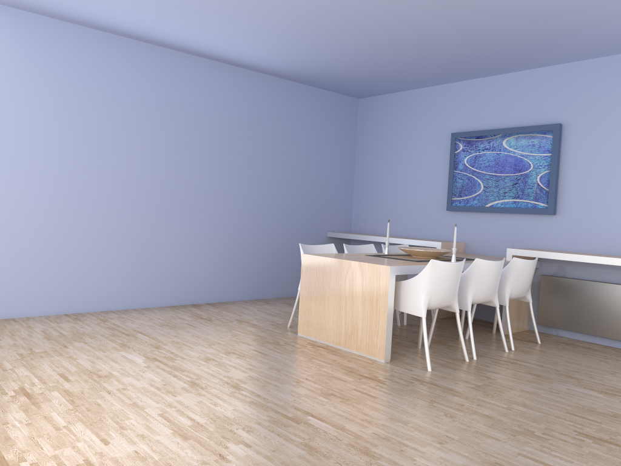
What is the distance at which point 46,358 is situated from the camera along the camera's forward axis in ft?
11.9

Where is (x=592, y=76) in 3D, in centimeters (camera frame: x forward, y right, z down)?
(514, 269, -149)

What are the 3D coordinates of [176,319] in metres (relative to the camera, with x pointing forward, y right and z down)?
(5.10, -1.27, 0.82)

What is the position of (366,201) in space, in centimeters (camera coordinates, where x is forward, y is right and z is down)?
(731, 76, -42)

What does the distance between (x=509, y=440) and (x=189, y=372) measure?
196 cm

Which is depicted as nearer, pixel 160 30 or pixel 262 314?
pixel 160 30

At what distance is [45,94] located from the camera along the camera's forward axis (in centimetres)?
483

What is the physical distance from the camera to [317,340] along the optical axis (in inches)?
178

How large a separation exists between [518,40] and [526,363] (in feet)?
9.12

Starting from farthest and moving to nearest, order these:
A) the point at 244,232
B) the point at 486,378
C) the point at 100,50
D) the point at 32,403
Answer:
1. the point at 244,232
2. the point at 100,50
3. the point at 486,378
4. the point at 32,403

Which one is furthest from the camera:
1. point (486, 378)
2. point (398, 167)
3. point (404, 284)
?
point (398, 167)

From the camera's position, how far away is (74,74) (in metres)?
4.99

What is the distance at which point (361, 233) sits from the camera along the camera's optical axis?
23.6 ft

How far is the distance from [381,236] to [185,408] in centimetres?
404

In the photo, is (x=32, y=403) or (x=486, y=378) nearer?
(x=32, y=403)

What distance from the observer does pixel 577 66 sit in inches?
207

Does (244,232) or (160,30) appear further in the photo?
(244,232)

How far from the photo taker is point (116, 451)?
7.61 feet

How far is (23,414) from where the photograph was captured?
2667mm

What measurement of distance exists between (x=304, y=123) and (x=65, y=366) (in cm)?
432

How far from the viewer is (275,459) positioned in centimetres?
233

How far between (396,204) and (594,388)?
3.67 m

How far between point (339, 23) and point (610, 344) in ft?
12.5
